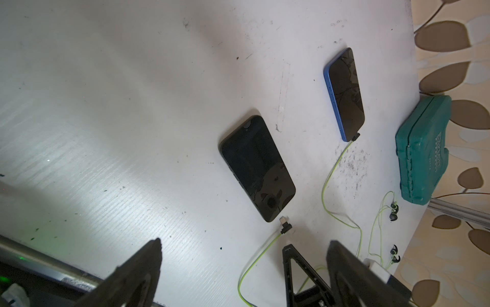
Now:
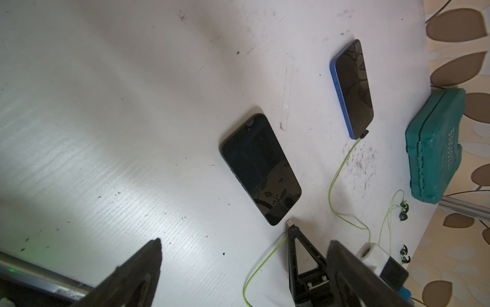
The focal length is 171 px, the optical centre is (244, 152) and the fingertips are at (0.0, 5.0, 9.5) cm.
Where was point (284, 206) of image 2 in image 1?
[278, 205]
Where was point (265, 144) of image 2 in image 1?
[261, 145]
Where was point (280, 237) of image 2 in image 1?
[274, 233]
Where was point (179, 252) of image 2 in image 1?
[178, 246]
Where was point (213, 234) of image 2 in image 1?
[211, 229]
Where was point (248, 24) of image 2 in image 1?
[247, 31]
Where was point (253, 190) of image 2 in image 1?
[249, 187]
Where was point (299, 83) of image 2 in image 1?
[295, 87]
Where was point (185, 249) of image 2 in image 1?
[184, 243]
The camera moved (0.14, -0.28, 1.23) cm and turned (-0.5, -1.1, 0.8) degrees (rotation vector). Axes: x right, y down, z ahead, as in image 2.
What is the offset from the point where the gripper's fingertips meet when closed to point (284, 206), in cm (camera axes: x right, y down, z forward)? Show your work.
In image 1: (278, 205)
Lens distortion: small
Without the rotation = (278, 205) rotated by (0.5, 1.1, -0.8) degrees = (282, 203)
Shift in y = 203 - 206 = -3 px, too small to triangulate
Depth by eye ≈ 25.4 cm
Right of the camera ≈ 6.0 cm
Down from the camera ≈ 7.5 cm
From the fingertips = (right, down, depth) - fingertips = (6.0, 7.5, 25.4) - (0.0, 5.0, 9.5) = (6.0, 2.5, 15.9) cm
Is that point where the fingertips would close? no
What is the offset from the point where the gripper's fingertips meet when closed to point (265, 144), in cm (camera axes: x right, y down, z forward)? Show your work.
In image 1: (261, 145)
Lens distortion: small
Without the rotation = (261, 145) rotated by (0.5, 1.1, -0.8) degrees = (264, 143)
Shift in x = 264 - 265 = -1 px, too small to triangulate
Depth by eye ≈ 21.9 cm
Right of the camera = (x - centre x) · depth / focal length = (265 - 244) · 21.9 / 171 = 2.7 cm
Down from the camera = (y - centre y) · depth / focal length = (144 - 152) · 21.9 / 171 = -1.0 cm
From the fingertips = (right, down, depth) - fingertips = (2.7, -1.0, 21.9) - (0.0, 5.0, 9.5) = (2.7, -6.0, 12.4) cm
Is that point where the fingertips would close? no
